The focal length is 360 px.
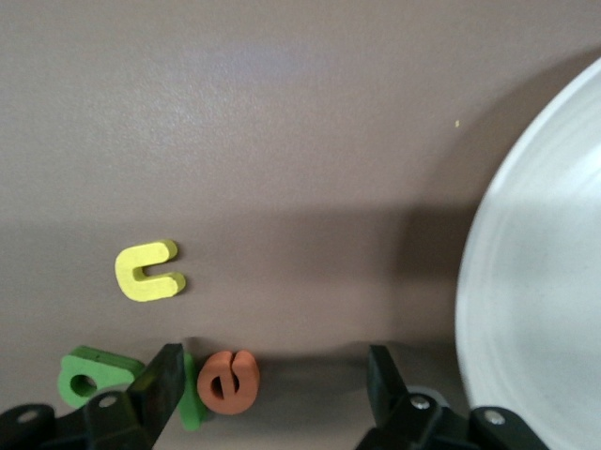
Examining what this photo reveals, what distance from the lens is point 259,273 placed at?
0.151 meters

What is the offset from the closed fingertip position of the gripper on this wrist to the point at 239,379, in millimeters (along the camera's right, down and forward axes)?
(-15, 4, -14)

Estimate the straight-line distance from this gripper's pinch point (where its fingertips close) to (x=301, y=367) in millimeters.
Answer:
14

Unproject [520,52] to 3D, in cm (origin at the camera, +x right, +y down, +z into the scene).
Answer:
(8.1, -6.5, 13.3)

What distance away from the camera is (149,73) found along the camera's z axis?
143 millimetres

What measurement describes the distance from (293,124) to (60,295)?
0.410 feet

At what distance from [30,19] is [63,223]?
8.2cm

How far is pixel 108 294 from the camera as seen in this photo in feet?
0.511

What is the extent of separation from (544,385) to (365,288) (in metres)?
0.081

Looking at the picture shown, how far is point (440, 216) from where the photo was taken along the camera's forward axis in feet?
0.467

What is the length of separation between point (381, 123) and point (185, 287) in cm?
10.4

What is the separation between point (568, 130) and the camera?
0.128 m

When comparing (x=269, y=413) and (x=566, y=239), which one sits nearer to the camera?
(x=566, y=239)

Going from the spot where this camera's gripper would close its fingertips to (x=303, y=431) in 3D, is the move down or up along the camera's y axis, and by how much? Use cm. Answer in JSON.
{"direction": "down", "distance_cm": 3.1}

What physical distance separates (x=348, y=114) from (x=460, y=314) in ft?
0.271

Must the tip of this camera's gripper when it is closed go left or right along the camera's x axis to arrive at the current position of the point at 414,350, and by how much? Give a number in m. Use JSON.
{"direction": "right", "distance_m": 0.057}

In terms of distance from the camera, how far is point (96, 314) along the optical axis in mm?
157

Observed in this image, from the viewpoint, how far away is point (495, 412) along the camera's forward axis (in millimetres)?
100

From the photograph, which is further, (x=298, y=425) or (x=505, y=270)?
(x=298, y=425)

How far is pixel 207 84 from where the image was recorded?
14.2 cm

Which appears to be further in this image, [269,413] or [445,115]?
[269,413]

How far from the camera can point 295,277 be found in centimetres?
15.0

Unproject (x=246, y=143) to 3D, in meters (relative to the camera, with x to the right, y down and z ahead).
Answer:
(-0.022, -0.033, 0.144)

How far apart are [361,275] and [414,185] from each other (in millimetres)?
42

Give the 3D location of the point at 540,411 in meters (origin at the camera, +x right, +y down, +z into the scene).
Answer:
(0.095, 0.074, 0.143)
